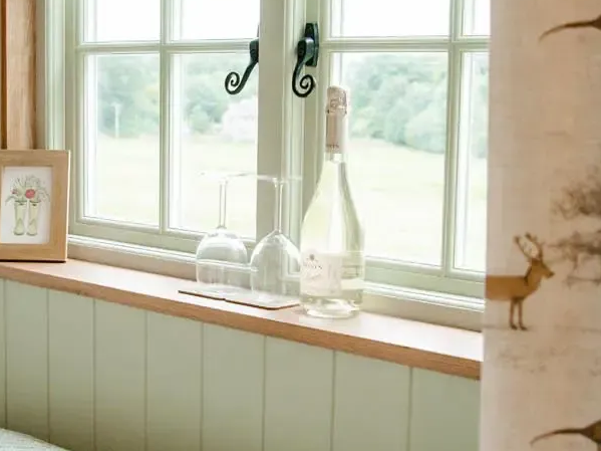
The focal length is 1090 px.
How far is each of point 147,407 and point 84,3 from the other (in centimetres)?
96

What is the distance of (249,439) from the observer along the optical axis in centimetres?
192

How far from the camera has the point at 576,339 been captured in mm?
986

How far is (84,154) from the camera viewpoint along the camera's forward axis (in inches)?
98.1

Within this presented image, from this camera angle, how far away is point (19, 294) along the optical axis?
233 centimetres

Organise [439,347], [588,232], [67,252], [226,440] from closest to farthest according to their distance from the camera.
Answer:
[588,232]
[439,347]
[226,440]
[67,252]

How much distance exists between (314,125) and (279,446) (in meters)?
0.59

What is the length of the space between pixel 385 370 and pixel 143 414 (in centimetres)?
61

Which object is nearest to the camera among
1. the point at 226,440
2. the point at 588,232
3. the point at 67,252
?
the point at 588,232

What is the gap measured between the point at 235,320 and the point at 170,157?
536 millimetres

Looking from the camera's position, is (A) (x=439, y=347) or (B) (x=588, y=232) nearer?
(B) (x=588, y=232)

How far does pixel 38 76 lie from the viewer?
2.53 m

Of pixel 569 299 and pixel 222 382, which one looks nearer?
pixel 569 299

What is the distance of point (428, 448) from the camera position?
165 centimetres

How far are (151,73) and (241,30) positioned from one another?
0.28m

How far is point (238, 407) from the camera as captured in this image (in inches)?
76.1

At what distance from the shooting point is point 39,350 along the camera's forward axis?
229 centimetres

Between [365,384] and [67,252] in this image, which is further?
[67,252]

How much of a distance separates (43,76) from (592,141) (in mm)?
1806

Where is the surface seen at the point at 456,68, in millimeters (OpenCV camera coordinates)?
(253, -257, 1841)

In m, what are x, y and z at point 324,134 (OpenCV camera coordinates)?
(0.04, -0.16, 1.92)

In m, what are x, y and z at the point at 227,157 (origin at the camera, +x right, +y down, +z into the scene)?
(-0.15, -0.14, 2.21)

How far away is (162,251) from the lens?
232 cm
